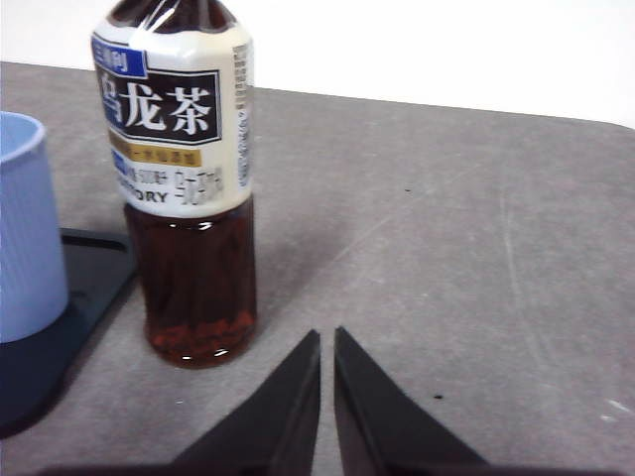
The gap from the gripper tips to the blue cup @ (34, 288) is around 191 mm.
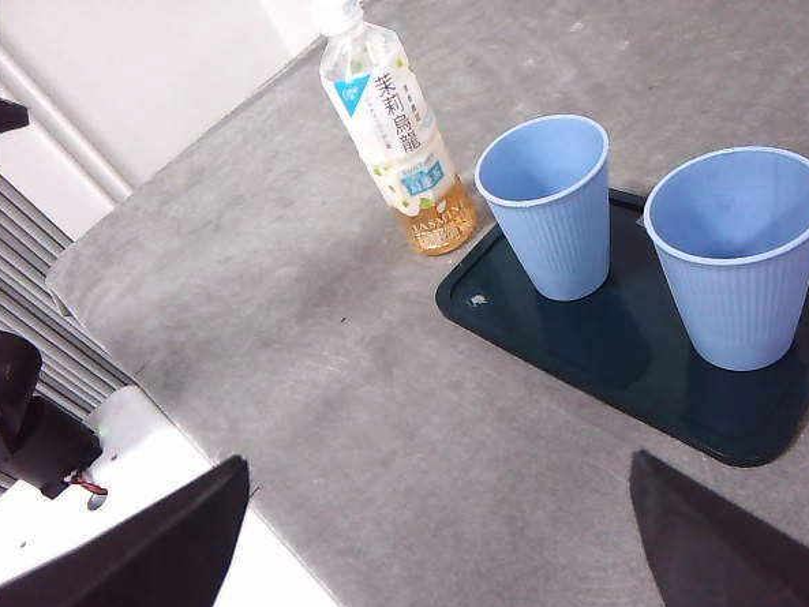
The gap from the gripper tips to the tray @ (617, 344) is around 305 mm.
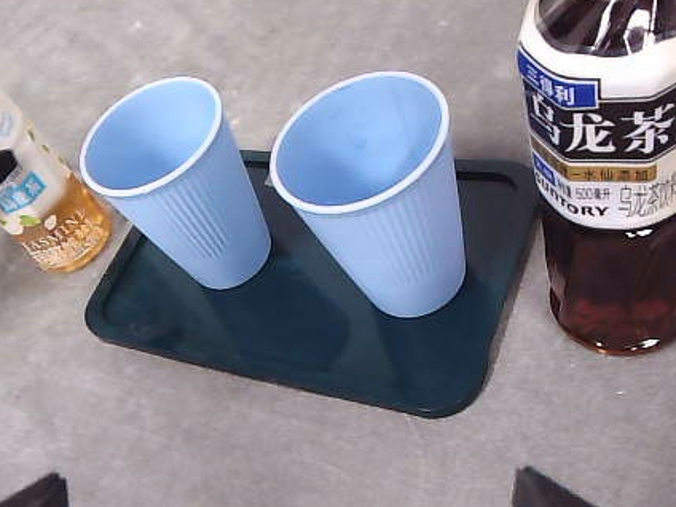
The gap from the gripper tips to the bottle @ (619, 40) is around 169 mm.
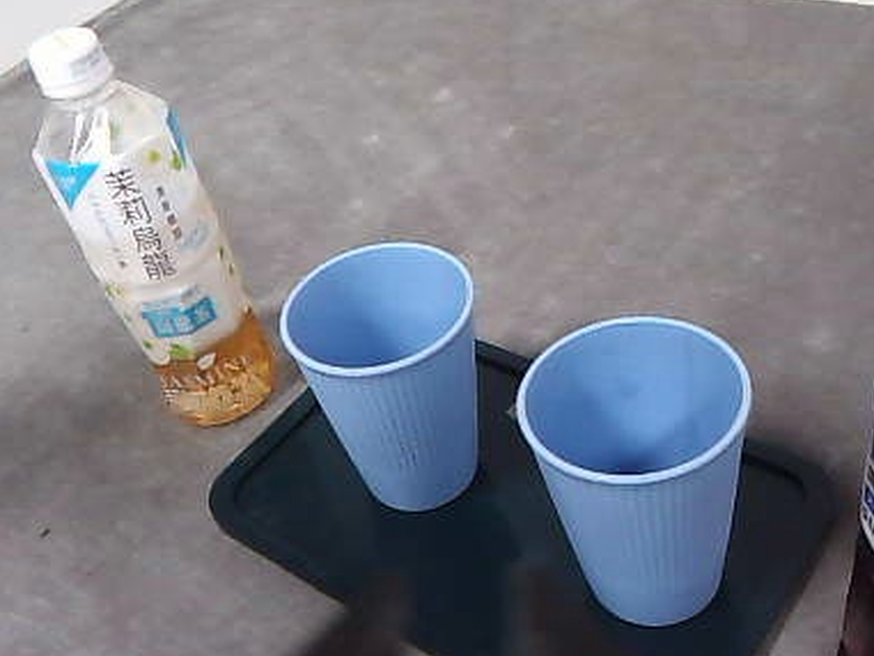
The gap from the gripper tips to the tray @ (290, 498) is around 387 mm.
